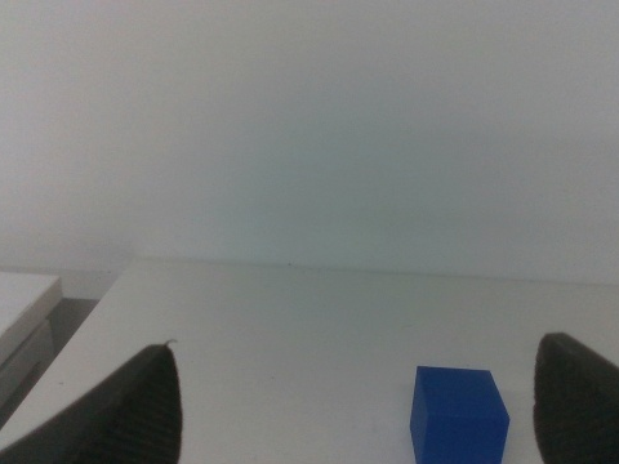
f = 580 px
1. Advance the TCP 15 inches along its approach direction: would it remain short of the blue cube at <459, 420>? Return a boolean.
False
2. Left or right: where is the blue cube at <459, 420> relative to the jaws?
Right.
